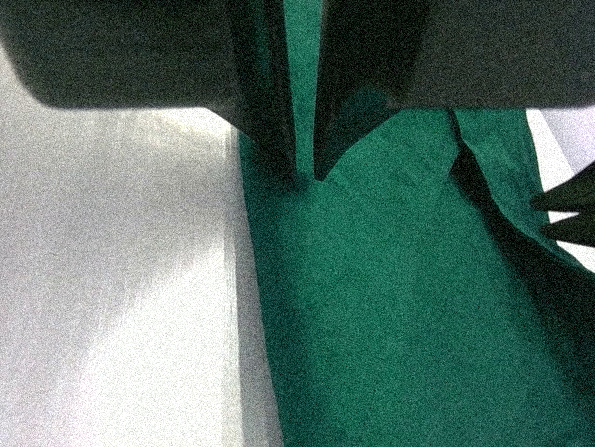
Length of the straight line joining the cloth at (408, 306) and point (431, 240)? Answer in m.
approximately 0.050 metres
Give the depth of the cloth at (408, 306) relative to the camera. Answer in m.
approximately 0.154 metres
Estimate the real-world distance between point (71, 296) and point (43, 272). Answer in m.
approximately 0.008 metres
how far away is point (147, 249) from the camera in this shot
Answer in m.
approximately 0.097 metres
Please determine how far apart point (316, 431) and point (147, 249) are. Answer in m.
approximately 0.070 metres
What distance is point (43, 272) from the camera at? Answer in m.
approximately 0.080 metres
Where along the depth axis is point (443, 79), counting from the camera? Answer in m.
approximately 0.031 metres
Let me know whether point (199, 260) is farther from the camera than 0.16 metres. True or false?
false
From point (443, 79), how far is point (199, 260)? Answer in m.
approximately 0.089 metres
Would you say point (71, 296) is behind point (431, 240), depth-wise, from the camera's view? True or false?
false
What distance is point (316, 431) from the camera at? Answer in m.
approximately 0.102 metres
